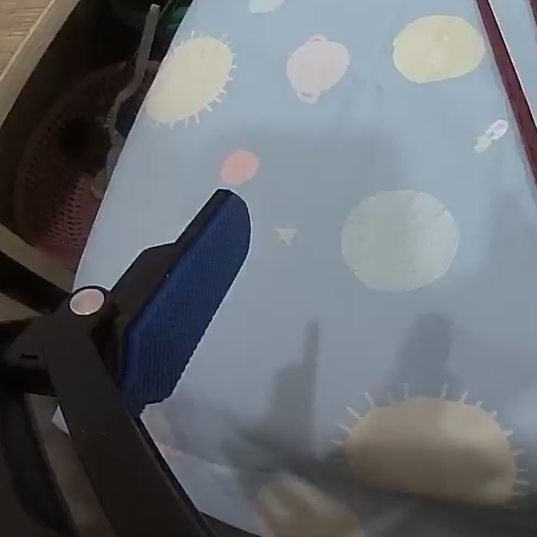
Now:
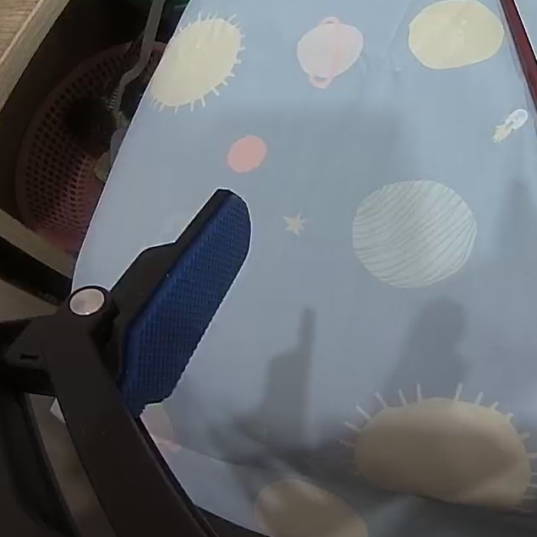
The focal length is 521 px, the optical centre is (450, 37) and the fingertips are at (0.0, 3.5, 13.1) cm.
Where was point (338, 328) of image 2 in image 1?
[332, 334]
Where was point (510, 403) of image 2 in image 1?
[495, 402]
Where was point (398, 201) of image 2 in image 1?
[384, 210]
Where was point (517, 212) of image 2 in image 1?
[499, 218]
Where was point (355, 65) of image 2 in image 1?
[342, 81]
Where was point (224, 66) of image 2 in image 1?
[217, 83]
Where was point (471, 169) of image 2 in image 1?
[453, 178]
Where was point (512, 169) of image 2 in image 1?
[494, 177]
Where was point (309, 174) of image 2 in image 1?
[300, 186]
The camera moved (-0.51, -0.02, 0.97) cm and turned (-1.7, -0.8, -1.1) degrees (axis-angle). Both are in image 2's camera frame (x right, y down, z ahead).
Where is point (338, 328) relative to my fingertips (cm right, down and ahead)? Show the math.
Same point in image 1: (332, 334)
Lens distortion: too large to triangulate
Depth ≈ 17.0 cm
Right of the camera ≈ -4.2 cm
Down from the camera ≈ 10.9 cm
From the fingertips = (right, down, depth) − fingertips = (-4.2, 10.9, 17.0) − (0.0, 3.5, 13.1) = (-4.2, 7.4, 3.9) cm
Between the fingers? no
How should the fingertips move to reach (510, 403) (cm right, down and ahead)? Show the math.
Same point in image 1: (495, 402)
Lens distortion: significant, but it mostly cancels in the depth
Without the rotation = (495, 402) rotated by (1.7, 0.8, 1.1) degrees = (495, 381)
Shift in y = 381 − 403 = -22 px
Pixels from centre = 381 − 37 = 344 px
Depth = (focal length × move down − pixels from centre × move ahead) / shift = (521 × (-0.02) − 344 × 0.97) / (-22) = (-10.42 − 333.68) / (-22) = -344.1 / (-22) = 15.6 cm
Right of the camera ≈ 2.2 cm
Down from the camera ≈ 13.5 cm
From the fingertips = (right, down, depth) − fingertips = (2.2, 13.5, 15.6) − (0.0, 3.5, 13.1) = (2.2, 10.0, 2.5) cm
Between the fingers? no
